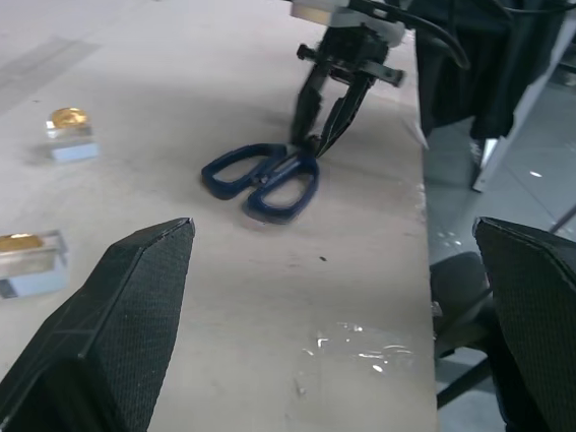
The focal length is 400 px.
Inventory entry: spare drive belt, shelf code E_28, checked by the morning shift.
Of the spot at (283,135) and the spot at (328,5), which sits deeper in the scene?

The spot at (283,135).

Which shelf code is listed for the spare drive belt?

E_28

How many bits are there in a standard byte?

Eight

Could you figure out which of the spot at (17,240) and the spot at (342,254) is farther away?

The spot at (342,254).

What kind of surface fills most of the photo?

It is a pale, greyish tabletop.

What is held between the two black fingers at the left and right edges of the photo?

Nothing

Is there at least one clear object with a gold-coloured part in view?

Yes, there are clear objects with gold-coloured parts on the left.

